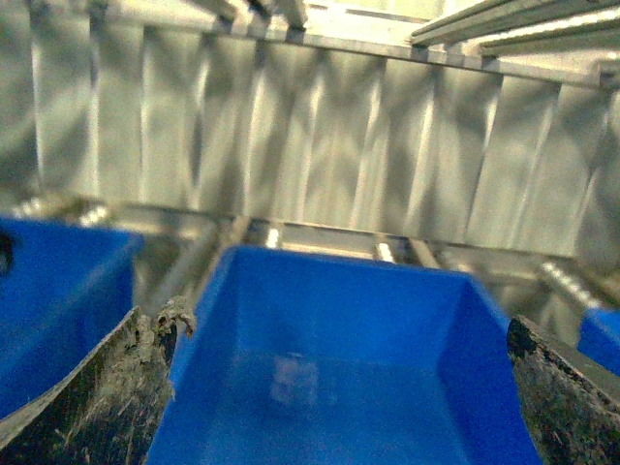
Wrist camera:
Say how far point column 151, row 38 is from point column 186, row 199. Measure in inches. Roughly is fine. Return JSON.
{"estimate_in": 15}
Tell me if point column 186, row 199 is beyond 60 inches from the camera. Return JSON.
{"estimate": false}
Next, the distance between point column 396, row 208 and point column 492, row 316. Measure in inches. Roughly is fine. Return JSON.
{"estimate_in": 20}
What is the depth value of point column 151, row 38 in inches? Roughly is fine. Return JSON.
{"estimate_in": 35}
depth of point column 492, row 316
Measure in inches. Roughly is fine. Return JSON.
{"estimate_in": 20}
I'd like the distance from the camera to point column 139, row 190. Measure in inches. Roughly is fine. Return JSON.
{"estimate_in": 39}
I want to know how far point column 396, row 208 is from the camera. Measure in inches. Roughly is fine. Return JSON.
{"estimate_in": 39}
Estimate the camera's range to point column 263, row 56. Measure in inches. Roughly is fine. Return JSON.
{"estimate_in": 35}
